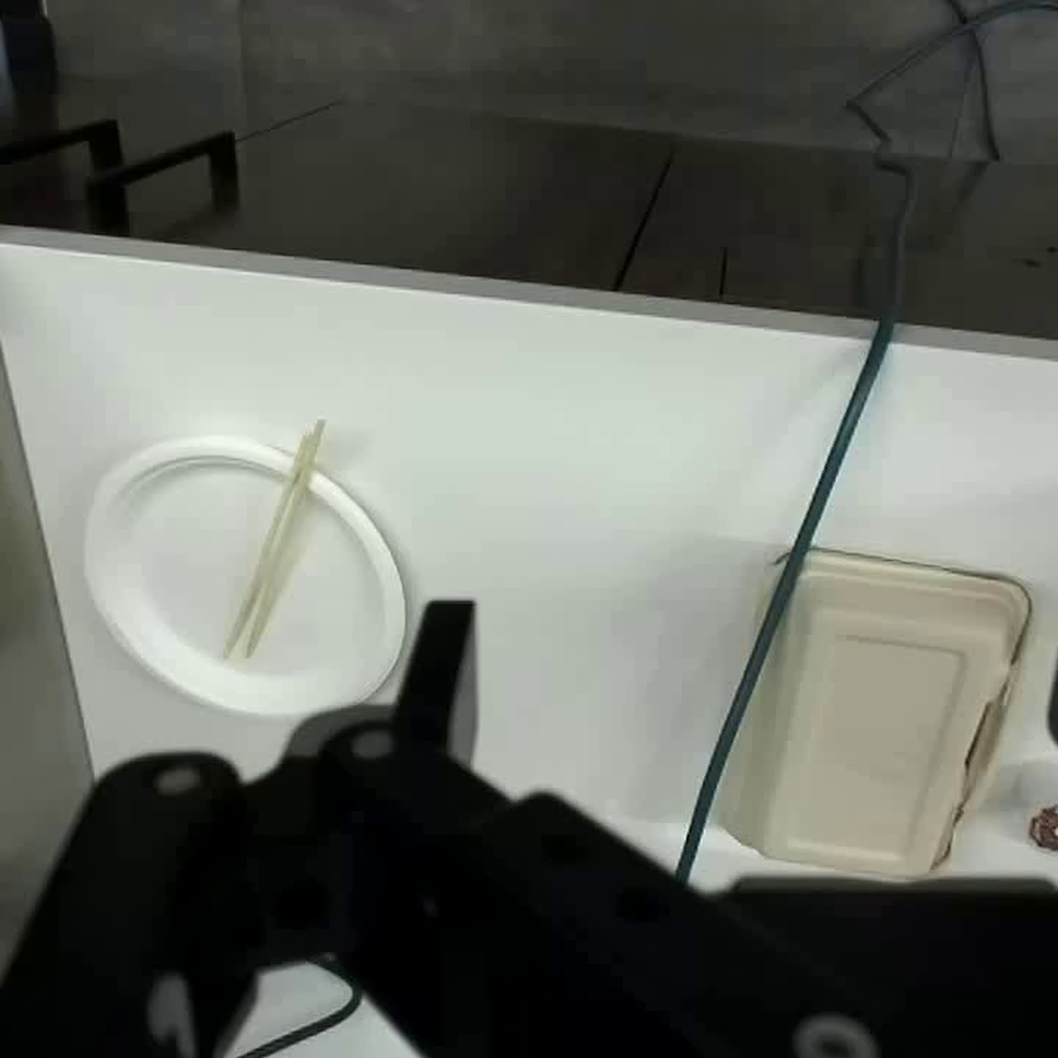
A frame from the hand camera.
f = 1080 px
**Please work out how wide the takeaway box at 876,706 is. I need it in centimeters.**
14.6

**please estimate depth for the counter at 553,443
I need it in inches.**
25.9

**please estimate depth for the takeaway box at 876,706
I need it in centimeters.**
62.3

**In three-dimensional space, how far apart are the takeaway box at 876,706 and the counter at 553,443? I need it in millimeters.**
245

